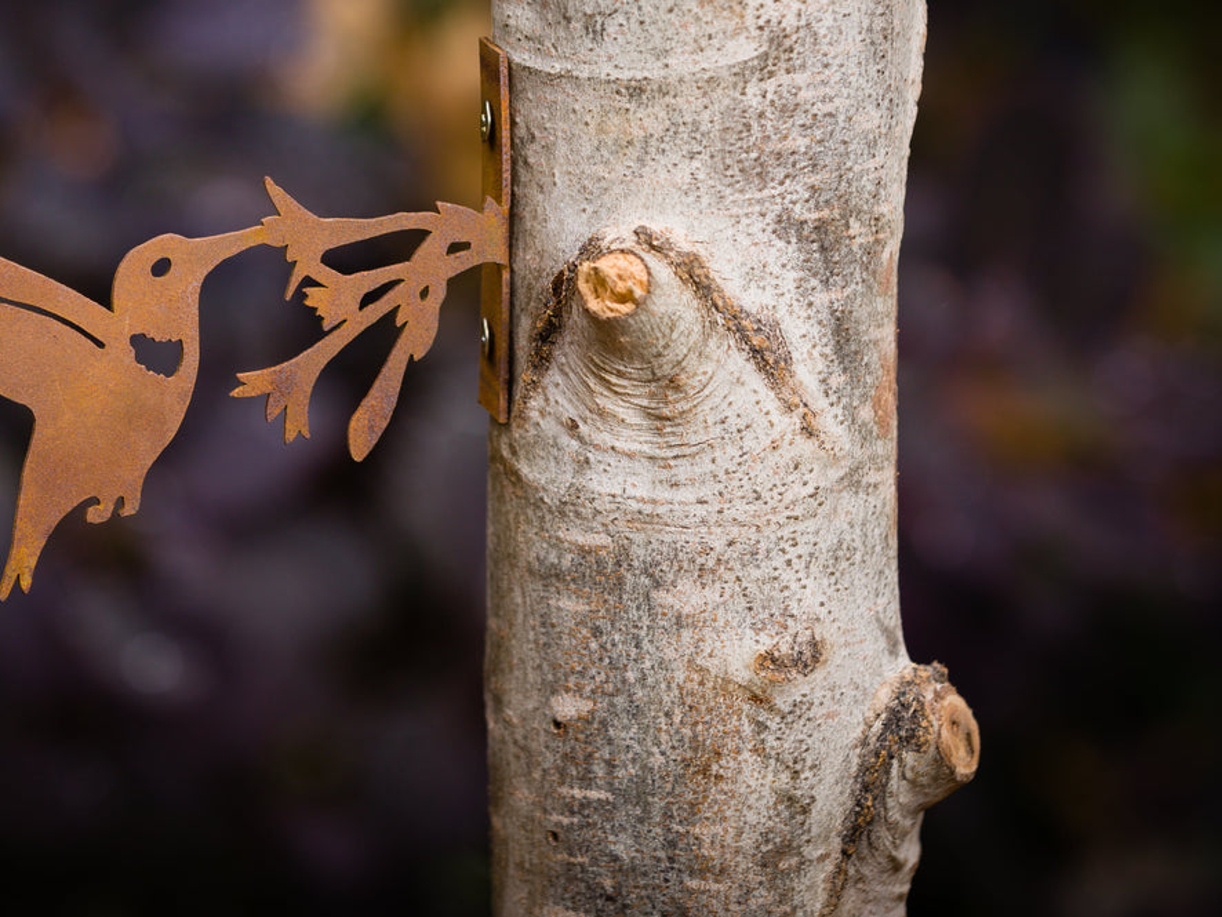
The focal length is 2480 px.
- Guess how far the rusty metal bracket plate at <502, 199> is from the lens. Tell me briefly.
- The camera is 67.0 cm from the rusty metal bracket plate at <502, 199>.
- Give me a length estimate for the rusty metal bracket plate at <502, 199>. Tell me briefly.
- I'd guess 10.4 cm.
